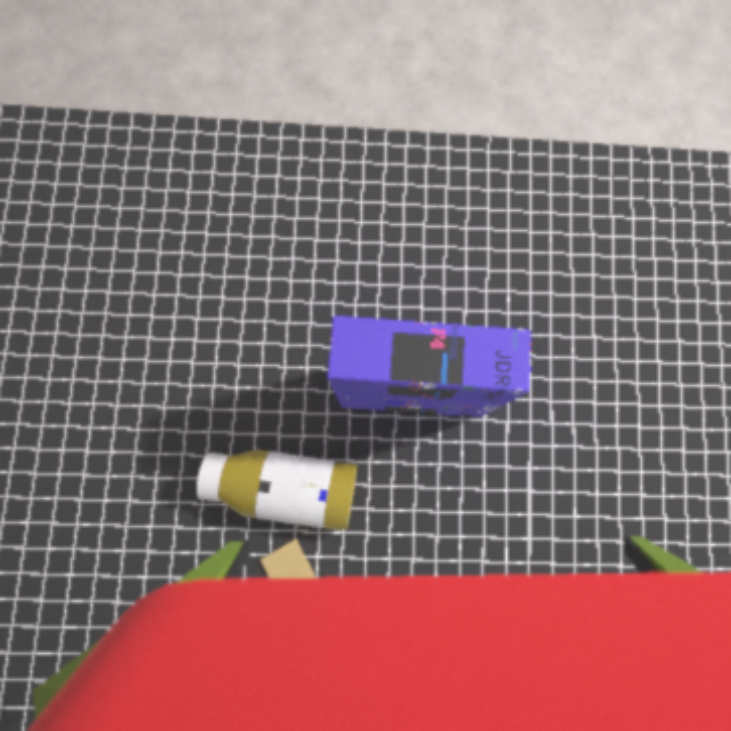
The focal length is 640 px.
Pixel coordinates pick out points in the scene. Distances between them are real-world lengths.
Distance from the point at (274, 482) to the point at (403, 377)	14 cm
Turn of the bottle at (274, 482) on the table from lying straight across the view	9°
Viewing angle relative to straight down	9°
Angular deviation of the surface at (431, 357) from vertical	90°
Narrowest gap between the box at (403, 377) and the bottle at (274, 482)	4 cm
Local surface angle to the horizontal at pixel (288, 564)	0°
